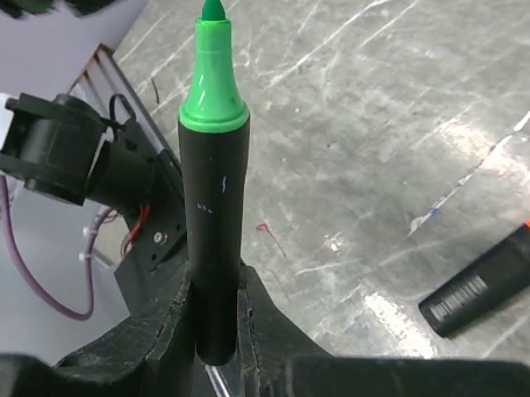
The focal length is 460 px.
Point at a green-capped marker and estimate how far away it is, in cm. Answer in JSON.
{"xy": [213, 116], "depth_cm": 9.6}
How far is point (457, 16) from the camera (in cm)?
31.1
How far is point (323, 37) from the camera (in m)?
0.39
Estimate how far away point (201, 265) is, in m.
0.12
